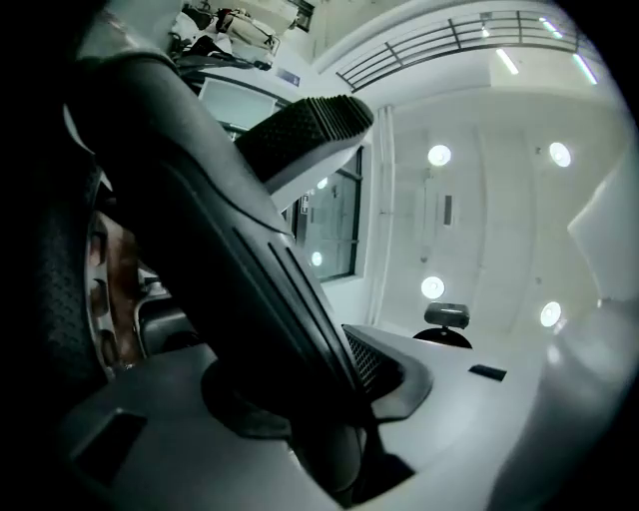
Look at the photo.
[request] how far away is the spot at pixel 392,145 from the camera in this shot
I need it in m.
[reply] Estimated at 3.219 metres.
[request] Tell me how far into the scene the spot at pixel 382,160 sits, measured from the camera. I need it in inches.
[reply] The camera is 135.2 inches from the spot at pixel 382,160.
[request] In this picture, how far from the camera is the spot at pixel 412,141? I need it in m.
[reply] Around 3.198 metres.
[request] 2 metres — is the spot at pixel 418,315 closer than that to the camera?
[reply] nope
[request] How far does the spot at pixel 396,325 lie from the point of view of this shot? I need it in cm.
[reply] It's roughly 381.6 centimetres from the lens.
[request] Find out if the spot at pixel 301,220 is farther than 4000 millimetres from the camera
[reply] nope
